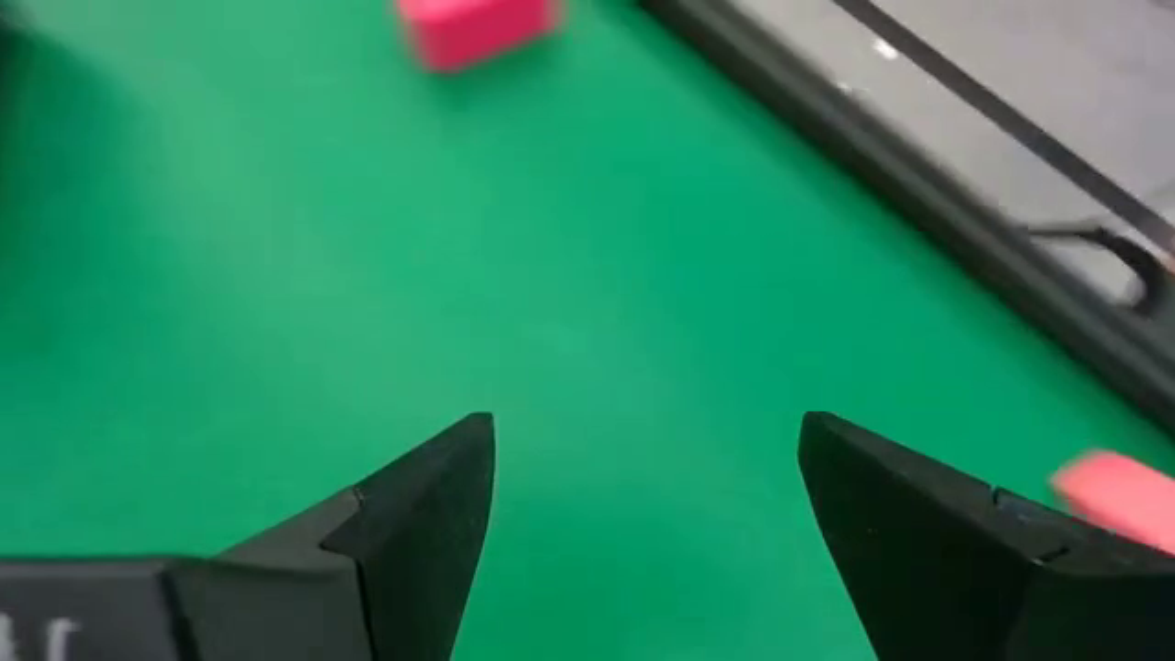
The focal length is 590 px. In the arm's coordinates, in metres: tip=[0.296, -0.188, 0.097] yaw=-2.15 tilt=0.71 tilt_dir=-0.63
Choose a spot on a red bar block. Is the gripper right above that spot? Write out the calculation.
Red bar block: at (463, 30)
Going straight down, the gripper lands at: (610, 486)
Offset right in the image ≈ -0.059 m
Offset up in the image ≈ 0.178 m
Image right, in the arm's axes = (cos(yaw), sin(yaw)) = (cos(-2.15), sin(-2.15)) = (-0.547, -0.837)
Image up, in the arm's axes = (-sin(yaw), cos(yaw)) = (0.837, -0.547)
Move = offset right × image right + offset up × image up = -0.059 × (-0.547, -0.837) + 0.178 × (0.837, -0.547) = (0.181, -0.048) m
Goal = tip + move = (0.296, -0.188) + (0.181, -0.048) = (0.477, -0.236) m
Length of the move = √(0.181² + (-0.048)²) = 0.187 m
Lined up (within 0.02 m)? 0.187 ≥ 0.02, so no
